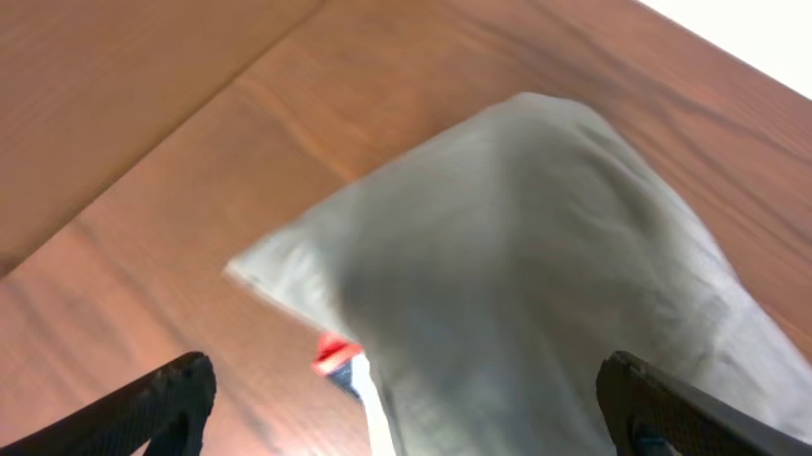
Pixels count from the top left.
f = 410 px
Moving straight along its axis, the tool tip reaches the level of the red tag at (338, 352) after 0.171 metres.
Relative to the gripper, the red tag at (338, 352) is on the left.
